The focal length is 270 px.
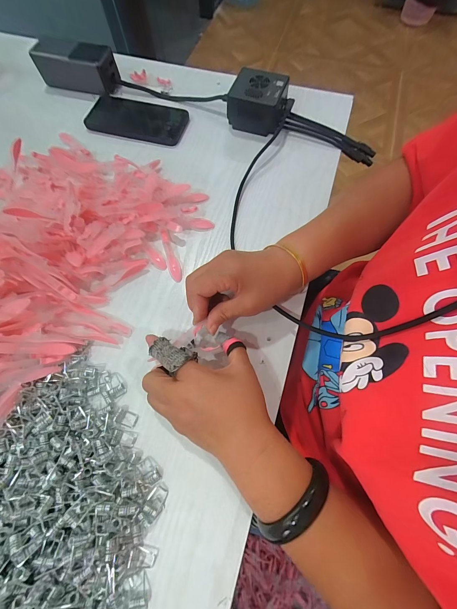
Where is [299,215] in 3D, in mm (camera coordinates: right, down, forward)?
(98, -124, 376)

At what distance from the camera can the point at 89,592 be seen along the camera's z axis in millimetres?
216

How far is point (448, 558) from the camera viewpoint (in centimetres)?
14.9

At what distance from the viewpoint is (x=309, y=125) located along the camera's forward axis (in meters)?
0.43

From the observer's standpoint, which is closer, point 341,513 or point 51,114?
point 341,513

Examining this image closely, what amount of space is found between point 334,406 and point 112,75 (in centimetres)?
60.3

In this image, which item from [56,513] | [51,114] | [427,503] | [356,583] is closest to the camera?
[427,503]

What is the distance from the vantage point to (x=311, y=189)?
0.39 meters

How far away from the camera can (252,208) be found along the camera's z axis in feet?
1.24

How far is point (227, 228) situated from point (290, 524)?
316mm

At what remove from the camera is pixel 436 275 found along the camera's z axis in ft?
0.66

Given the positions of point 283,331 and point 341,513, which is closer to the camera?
point 341,513

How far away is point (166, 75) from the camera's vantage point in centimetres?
51.2

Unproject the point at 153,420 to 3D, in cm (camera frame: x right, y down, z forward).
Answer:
(-7.7, 12.0, 27.9)

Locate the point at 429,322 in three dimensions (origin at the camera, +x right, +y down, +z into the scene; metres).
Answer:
(0.149, 0.013, 0.200)

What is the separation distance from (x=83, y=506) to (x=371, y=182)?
42.5 cm

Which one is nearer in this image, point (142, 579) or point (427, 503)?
point (427, 503)

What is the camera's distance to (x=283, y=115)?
0.42m

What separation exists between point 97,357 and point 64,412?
62mm

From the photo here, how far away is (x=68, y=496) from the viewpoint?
9.25 inches

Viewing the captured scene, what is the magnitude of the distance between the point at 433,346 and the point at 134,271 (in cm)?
30.9

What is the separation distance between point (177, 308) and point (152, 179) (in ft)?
0.62

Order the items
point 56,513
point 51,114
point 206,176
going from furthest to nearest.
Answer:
point 51,114 → point 206,176 → point 56,513
